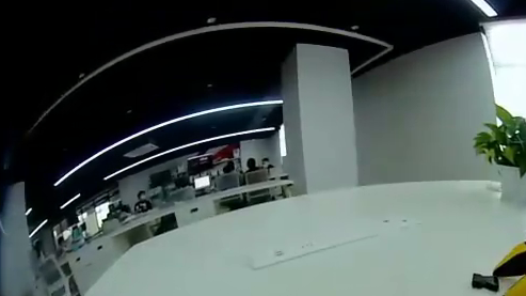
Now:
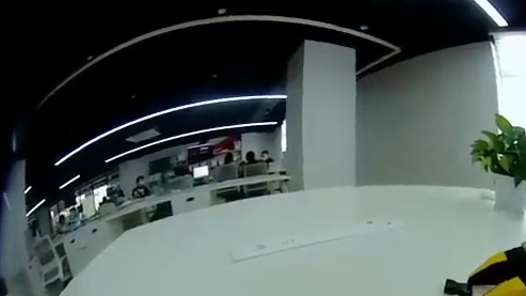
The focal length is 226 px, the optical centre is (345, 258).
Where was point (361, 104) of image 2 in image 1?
[357, 103]
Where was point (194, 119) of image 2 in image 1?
[191, 130]
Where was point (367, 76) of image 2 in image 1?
[361, 75]
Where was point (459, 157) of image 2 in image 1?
[459, 151]
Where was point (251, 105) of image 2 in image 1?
[247, 112]
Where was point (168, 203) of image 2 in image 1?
[172, 215]
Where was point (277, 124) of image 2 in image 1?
[275, 129]
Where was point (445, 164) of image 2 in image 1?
[446, 158]
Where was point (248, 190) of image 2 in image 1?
[250, 197]
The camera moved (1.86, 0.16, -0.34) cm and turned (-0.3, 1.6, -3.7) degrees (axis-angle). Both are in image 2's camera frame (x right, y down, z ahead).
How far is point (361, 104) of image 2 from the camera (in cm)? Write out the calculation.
In image 1: (357, 103)
Lens distortion: too large to triangulate
Depth by eye ≈ 324.0 cm
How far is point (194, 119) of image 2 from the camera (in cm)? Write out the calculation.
In image 1: (191, 130)
Lens distortion: too large to triangulate
Depth by eye ≈ 351.1 cm
